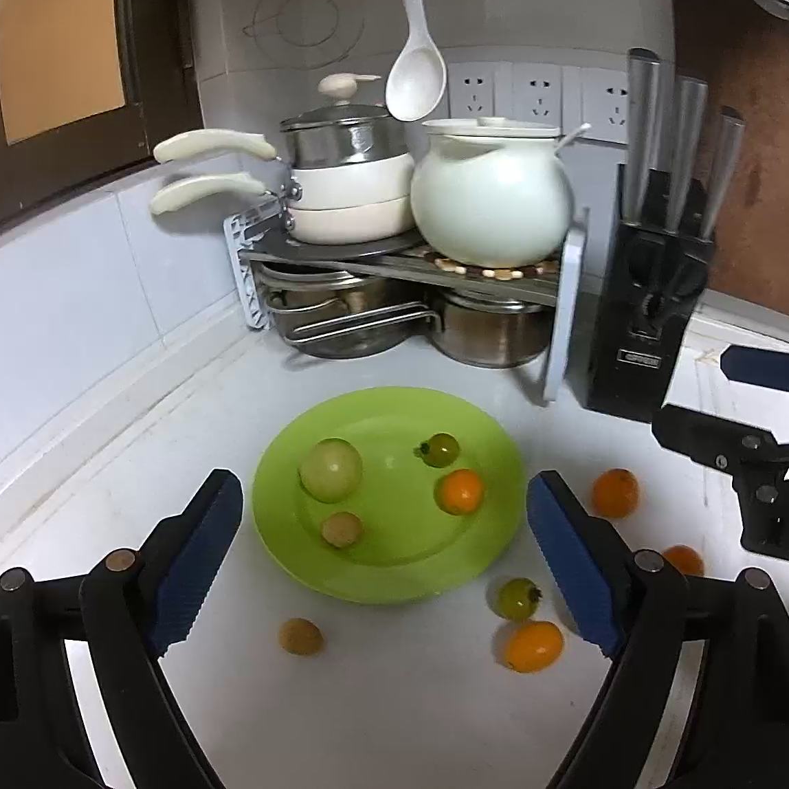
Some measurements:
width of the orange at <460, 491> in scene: 3.9 cm.
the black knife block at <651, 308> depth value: 31.6 cm.
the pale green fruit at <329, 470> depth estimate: 30.9 cm.
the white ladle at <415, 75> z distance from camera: 37.3 cm.
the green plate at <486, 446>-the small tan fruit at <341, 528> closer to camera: The small tan fruit.
